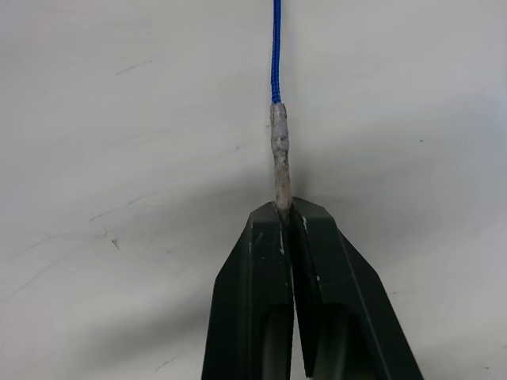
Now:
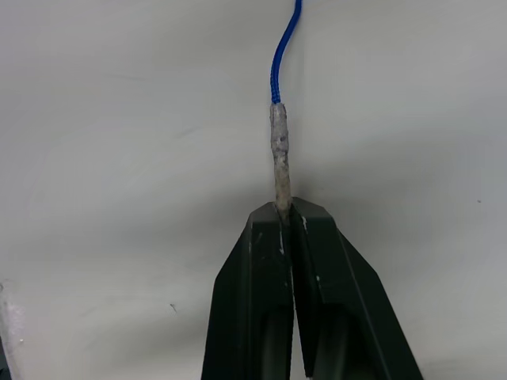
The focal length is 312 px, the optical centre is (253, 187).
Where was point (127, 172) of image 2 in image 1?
[62, 108]
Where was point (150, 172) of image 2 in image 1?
[87, 109]
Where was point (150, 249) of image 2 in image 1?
[87, 188]
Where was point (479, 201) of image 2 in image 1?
[421, 141]
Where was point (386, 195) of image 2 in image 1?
[329, 133]
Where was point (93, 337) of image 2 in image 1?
[27, 279]
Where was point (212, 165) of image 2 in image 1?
[152, 101]
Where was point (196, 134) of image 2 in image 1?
[136, 70]
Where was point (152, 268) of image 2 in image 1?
[90, 207]
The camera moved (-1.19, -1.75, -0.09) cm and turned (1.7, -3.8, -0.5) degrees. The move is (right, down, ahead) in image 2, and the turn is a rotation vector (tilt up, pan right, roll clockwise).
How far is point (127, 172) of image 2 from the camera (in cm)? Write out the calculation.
Match in image 1: (62, 108)
Lens distortion: small
Without the rotation = (62, 108) rotated by (-1.7, 3.8, 0.5) degrees = (91, 119)
Shift in y = 119 - 172 = -53 px
Pixels from centre = 119 - 187 = -68 px
Depth = (focal length · move down - pixels from centre · move ahead) / shift = (312 · (-1.75) - (-68) · (-0.09)) / (-53) = (-546 - 6.12) / (-53) = -552.12 / (-53) = 10.4 cm
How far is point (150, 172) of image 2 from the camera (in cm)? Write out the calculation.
Match in image 1: (87, 109)
Lens distortion: small
Without the rotation = (87, 109) rotated by (-1.7, 3.8, 0.5) degrees = (114, 120)
Shift in y = 120 - 172 = -52 px
Pixels from centre = 120 - 187 = -67 px
Depth = (focal length · move down - pixels from centre · move ahead) / shift = (312 · (-1.75) - (-67) · (-0.09)) / (-52) = (-546 - 6.03) / (-52) = -552.03 / (-52) = 10.6 cm
